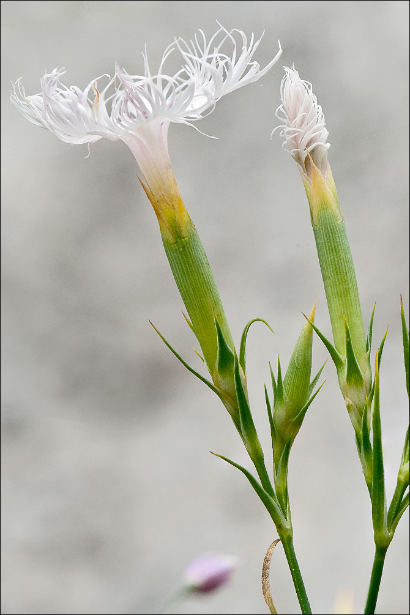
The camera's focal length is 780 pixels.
Q: Work out how far the narrow pointed leaf at (377, 462) is from the camera's viewpoint.
A: It's about 9.0 cm away.
Q: Say the depth of the spot at pixel (320, 216).
A: Approximately 9.9 cm.
Q: In this picture, how far from the camera is the spot at pixel (56, 114)?
A: 9.4 cm, roughly.
Q: Less than 20 cm from the camera: is that where the spot at pixel (217, 350) is? Yes or no?
A: Yes
Q: depth from camera for the spot at pixel (169, 104)
A: Approximately 9.2 cm.
